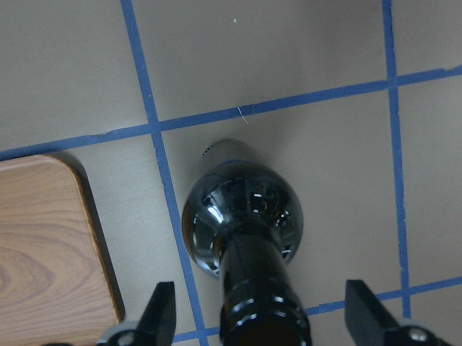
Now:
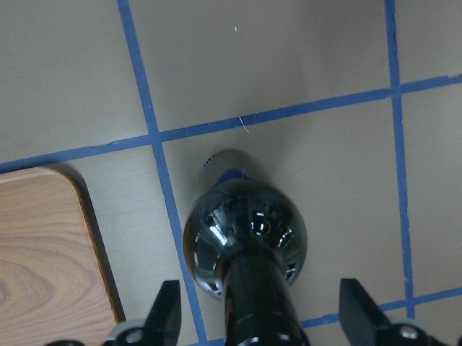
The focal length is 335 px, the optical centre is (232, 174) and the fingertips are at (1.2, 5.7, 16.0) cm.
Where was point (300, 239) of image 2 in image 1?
[296, 222]
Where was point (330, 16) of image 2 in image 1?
[329, 9]
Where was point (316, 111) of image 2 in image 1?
[314, 102]
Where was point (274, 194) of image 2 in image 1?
[272, 176]
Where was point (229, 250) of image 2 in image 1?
[226, 227]
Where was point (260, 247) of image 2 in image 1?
[257, 223]
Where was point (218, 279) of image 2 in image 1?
[216, 257]
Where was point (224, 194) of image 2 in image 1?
[222, 176]
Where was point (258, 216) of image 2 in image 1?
[256, 197]
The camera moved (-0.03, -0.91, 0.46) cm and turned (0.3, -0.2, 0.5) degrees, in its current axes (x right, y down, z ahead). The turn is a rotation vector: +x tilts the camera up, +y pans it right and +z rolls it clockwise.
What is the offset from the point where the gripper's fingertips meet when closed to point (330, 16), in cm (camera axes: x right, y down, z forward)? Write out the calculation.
Same point in image 1: (329, 9)
Lens distortion: small
Corrected for the turn = (329, 9) rotated by (-0.3, 0.2, -0.5) degrees = (329, 10)
Shift in y = 10 − 16 = -6 px, too small to triangulate
Estimated depth ≈ 31.2 cm
Right of the camera = (x − centre x) × depth ÷ focal length = (330 − 232) × 31.2 ÷ 335 = 9.1 cm
Down from the camera = (y − centre y) × depth ÷ focal length = (16 − 174) × 31.2 ÷ 335 = -14.7 cm
From the fingertips = (right, down, depth) − fingertips = (9.1, -14.7, 31.2) − (1.2, 5.7, 16.0) = (7.9, -20.4, 15.2) cm
Between the fingers? no
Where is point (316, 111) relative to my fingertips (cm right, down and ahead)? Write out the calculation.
Same point in image 1: (314, 102)
Lens distortion: small
Corrected for the turn = (314, 102) rotated by (-0.3, 0.2, -0.5) degrees = (315, 103)
Shift in y = 103 − 111 = -8 px, too small to triangulate
Estimated depth ≈ 33.1 cm
Right of the camera = (x − centre x) × depth ÷ focal length = (316 − 232) × 33.1 ÷ 335 = 8.3 cm
Down from the camera = (y − centre y) × depth ÷ focal length = (111 − 174) × 33.1 ÷ 335 = -6.2 cm
From the fingertips = (right, down, depth) − fingertips = (8.3, -6.2, 33.1) − (1.2, 5.7, 16.0) = (7.1, -11.9, 17.1) cm
Between the fingers? no
